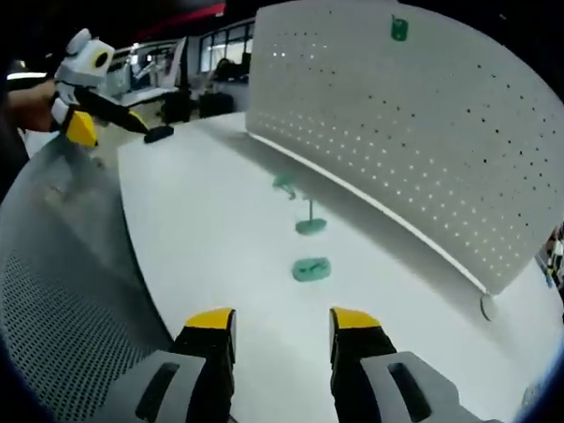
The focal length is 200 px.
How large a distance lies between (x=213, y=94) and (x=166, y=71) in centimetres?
187.1

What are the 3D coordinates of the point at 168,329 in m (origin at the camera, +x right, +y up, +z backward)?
(-0.109, -0.112, -0.142)

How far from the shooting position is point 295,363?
139 millimetres

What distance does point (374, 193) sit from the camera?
0.328 m

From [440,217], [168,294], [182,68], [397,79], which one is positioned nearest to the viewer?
[168,294]

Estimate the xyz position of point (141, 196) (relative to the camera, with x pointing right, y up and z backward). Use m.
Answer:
(-0.244, 0.029, -0.282)

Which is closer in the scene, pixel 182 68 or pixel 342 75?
pixel 342 75

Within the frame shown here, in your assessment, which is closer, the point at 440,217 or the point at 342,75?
the point at 440,217

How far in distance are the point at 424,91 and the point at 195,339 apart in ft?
1.161

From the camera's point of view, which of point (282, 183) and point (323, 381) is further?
point (282, 183)

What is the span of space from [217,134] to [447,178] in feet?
1.803

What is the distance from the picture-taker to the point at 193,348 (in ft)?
0.193

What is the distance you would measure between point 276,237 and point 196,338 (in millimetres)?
191

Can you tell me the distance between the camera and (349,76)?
263 mm

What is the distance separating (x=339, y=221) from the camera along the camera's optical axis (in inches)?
11.53

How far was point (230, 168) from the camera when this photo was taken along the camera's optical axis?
37.2cm

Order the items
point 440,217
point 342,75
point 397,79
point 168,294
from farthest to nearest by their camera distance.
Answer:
point 342,75, point 440,217, point 397,79, point 168,294

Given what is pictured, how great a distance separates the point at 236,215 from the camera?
0.276 m

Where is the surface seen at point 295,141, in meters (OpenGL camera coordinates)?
(0.029, 0.153, -0.416)

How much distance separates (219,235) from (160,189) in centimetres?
16.1

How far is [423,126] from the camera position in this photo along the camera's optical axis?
0.217m

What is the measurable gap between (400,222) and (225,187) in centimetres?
31.0

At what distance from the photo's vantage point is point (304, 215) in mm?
294
